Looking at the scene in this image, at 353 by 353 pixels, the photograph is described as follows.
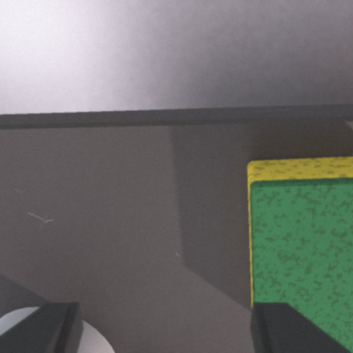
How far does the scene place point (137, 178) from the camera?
0.664 feet

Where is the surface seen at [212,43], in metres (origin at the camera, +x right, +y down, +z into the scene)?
(0.068, -0.251, 0.752)

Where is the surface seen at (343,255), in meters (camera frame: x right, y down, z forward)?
(0.070, 0.033, 0.168)

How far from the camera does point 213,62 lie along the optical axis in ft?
2.509

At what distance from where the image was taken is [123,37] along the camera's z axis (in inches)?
30.26

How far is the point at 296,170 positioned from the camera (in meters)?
0.172

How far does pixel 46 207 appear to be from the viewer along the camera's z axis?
0.216m

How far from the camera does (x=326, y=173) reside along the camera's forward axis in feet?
0.548

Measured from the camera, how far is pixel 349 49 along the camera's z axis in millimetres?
727

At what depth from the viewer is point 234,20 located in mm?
733

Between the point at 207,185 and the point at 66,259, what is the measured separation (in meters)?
0.094

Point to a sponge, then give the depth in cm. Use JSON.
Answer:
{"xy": [329, 243], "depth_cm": 16.7}
